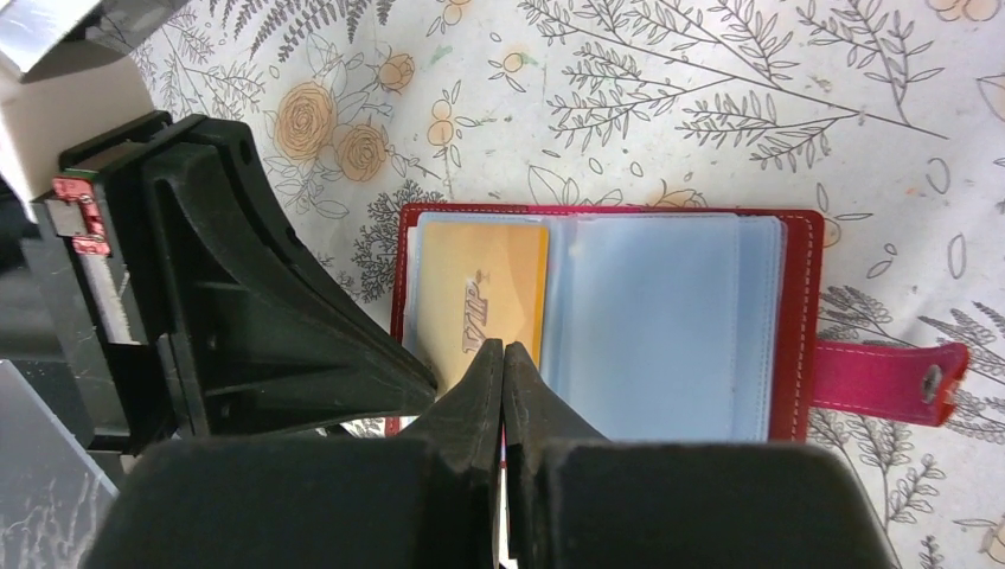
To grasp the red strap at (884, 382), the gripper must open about 2.2 cm.
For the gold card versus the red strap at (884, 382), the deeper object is the gold card.
